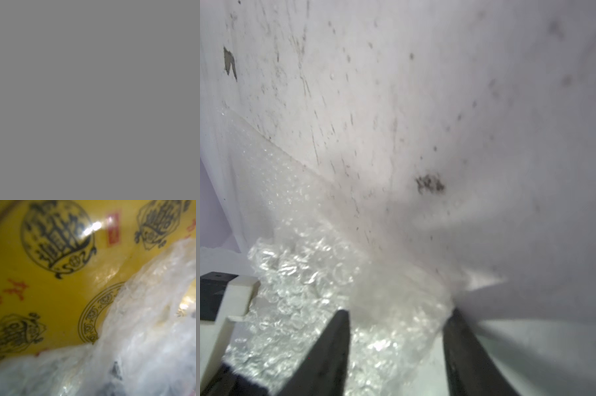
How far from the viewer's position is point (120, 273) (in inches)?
3.05

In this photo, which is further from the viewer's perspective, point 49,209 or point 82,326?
point 82,326

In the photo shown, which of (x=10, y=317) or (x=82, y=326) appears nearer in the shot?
(x=10, y=317)

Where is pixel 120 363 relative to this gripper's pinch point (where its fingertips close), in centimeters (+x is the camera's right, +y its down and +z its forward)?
(1.0, 0.8, 0.7)

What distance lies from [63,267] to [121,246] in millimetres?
36

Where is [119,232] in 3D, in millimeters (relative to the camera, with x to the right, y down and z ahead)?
(12, -34, 60)

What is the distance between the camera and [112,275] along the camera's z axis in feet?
0.255

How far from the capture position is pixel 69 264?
6.4 centimetres

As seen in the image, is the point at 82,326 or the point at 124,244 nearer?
the point at 124,244

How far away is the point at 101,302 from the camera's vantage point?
3.59 inches

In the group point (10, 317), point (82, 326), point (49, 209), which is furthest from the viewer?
point (82, 326)

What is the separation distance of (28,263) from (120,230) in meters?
0.050

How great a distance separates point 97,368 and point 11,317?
0.249 feet

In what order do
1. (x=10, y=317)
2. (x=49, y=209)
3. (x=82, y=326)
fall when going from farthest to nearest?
(x=82, y=326)
(x=10, y=317)
(x=49, y=209)

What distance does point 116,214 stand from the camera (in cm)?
5.4

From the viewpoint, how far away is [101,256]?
0.067 meters

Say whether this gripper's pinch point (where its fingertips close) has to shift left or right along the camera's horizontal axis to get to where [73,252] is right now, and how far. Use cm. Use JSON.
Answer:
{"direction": "left", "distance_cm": 2.4}

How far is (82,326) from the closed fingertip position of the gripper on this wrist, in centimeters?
3.6

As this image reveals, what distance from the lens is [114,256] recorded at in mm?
69

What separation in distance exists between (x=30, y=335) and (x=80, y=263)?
6.6 cm

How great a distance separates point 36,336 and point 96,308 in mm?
50

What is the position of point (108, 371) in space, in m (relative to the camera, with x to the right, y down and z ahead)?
(0.007, 0.045, 0.073)

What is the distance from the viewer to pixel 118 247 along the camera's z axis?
65 mm

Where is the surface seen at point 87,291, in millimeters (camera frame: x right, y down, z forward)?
(-7, -5, 82)

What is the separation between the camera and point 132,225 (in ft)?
0.193

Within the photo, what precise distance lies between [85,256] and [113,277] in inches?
1.01
